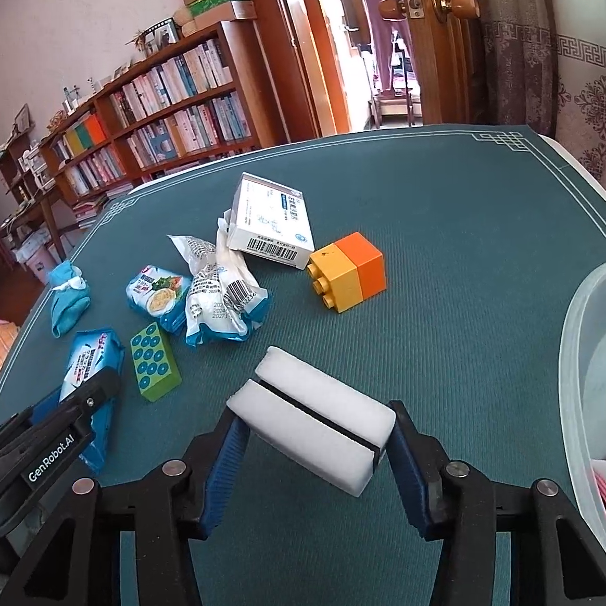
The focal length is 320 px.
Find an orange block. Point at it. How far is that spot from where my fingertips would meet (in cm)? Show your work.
Where the fingertips would meet: pixel (317, 410), depth ≈ 12.9 cm
Orange block: pixel (364, 255), depth ≈ 19.5 cm
Ahead = object depth − fingertip depth = 19.5 − 12.9 = 6.6 cm
Right of the fingertips ≈ 3.0 cm
Down from the fingertips ≈ -7.8 cm
Total distance = √(ahead² + right² + down²) = √(6.6² + 3.0² + (-7.8)²) = 10.6 cm
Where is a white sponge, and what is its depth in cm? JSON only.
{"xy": [335, 431], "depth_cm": 8.9}
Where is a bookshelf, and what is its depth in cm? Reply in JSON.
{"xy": [213, 102], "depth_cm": 102.8}
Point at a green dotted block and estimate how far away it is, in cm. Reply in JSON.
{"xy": [155, 368], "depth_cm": 20.1}
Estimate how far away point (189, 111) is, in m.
1.072
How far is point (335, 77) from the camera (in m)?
1.809
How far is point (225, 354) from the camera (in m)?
0.213
